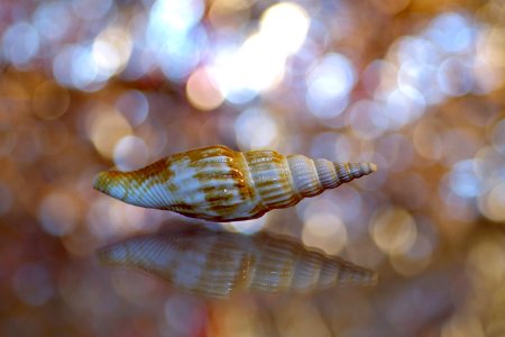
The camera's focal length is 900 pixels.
Prompt: So how far away from us is the seashell at [228, 181] in this picture?
A) 8 centimetres
B) 5 centimetres
Response: A)

